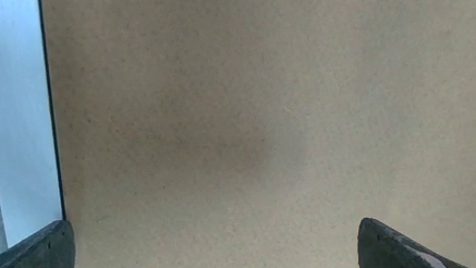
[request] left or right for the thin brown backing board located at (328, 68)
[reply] right
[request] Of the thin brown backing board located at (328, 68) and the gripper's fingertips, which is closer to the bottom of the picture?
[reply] the gripper's fingertips
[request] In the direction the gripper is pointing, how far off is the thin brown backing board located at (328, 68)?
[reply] approximately 5.6 cm
